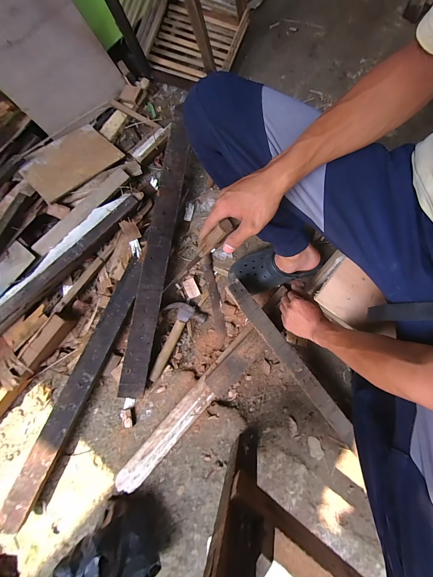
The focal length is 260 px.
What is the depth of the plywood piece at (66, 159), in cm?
81.1
